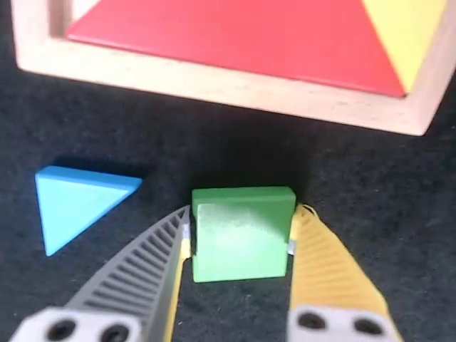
the light blue triangle depth from viewpoint:
4.3 in
the green square_width:
1.3 in
depth at the green square:
4.5 in
